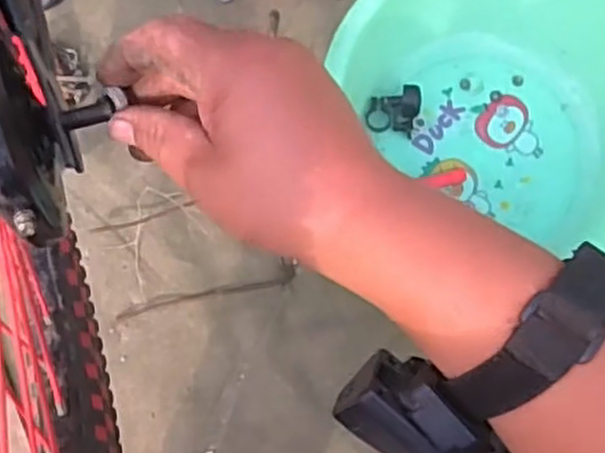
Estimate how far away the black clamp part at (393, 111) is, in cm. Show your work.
Edge pixels: (364, 111), (421, 111)
True span ~ 5.9 cm
Span in the image = 421 - 364 = 57 px
Focal length ~ 750 px
Distance = focal length * true span / span in the image = 750 * 5.9 / 57 = 77.6 cm
